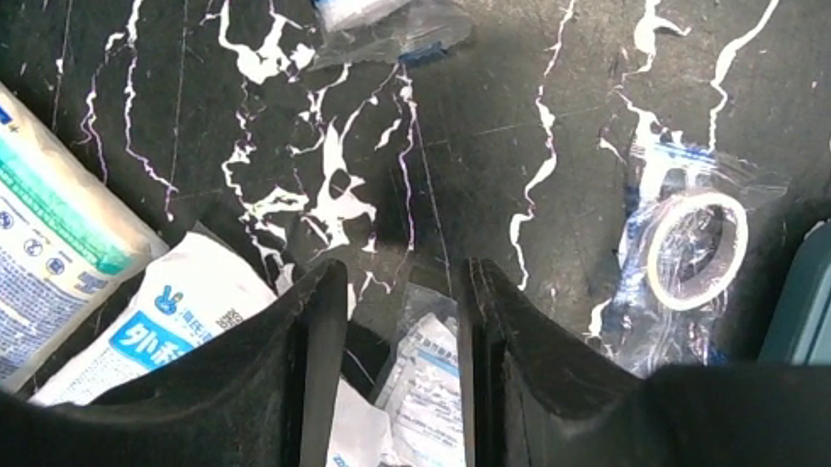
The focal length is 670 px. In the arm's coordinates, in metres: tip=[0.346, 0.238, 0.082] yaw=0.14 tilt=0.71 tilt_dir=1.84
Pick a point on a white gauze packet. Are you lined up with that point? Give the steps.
White gauze packet: pixel (16, 243)
Where the gripper would land, going straight down: (428, 211)
Offset right in the image ≈ -0.122 m
Offset up in the image ≈ -0.008 m
Image right, in the arm's axes = (cos(yaw), sin(yaw)) = (cos(0.14), sin(0.14)) = (0.990, 0.140)
Image up, in the arm's axes = (-sin(yaw), cos(yaw)) = (-0.140, 0.990)
Move = offset right × image right + offset up × image up = -0.122 × (0.990, 0.140) + (-0.008) × (-0.140, 0.990) = (-0.120, -0.025) m
Target = tip + move = (0.346, 0.238) + (-0.120, -0.025) = (0.226, 0.213) m
Distance to move = √((-0.120)² + (-0.025)²) = 0.123 m
Lined up (within 0.02 m)? 0.123 ≥ 0.02, so no
